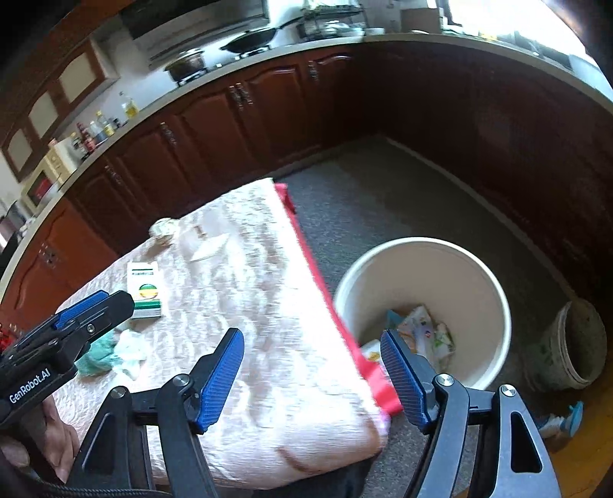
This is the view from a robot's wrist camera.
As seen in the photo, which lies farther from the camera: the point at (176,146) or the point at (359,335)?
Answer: the point at (176,146)
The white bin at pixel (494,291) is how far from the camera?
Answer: approximately 28.3 centimetres
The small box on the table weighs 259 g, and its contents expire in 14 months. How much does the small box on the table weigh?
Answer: The small box weighs 259 g.
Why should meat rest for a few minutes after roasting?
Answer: Resting lets the juices settle back through the meat, so less runs out when it's cut.
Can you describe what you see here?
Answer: I see a kitchen with dark wooden cabinets, pans on the counter, a table with a pale textured cloth, and a white bin with some rubbish in it on the floor.
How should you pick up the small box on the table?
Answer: I should grip it gently by its sides so that it isn't crushed.
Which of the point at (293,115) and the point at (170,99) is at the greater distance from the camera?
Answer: the point at (293,115)
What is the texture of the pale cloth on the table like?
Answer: Bumpy and quilted-looking
